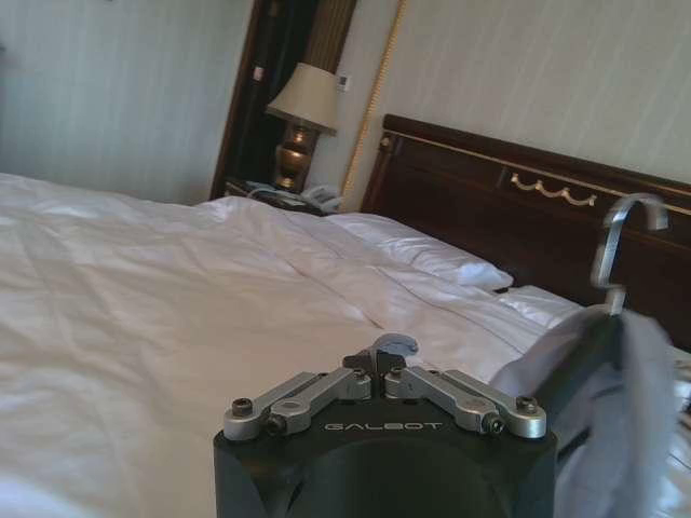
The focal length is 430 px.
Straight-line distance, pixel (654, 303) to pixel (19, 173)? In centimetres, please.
357 cm
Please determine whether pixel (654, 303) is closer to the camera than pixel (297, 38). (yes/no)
yes
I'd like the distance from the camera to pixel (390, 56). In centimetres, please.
240 cm
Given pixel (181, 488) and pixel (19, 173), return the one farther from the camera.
pixel (19, 173)
